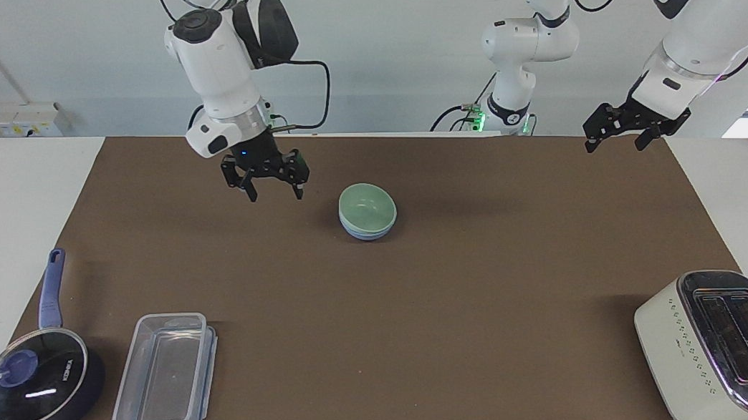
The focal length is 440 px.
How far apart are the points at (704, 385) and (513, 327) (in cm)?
32.6
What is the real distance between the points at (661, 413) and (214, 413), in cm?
83.8
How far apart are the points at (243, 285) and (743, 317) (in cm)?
96.3
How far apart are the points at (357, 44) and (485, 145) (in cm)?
75.9
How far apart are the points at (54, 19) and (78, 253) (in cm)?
108.5
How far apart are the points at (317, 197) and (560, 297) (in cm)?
61.9
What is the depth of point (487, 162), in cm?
120.3
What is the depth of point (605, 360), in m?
0.89
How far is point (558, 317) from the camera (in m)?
0.94
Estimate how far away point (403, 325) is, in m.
0.92
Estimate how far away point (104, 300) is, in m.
0.94
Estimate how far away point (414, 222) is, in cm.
107.7
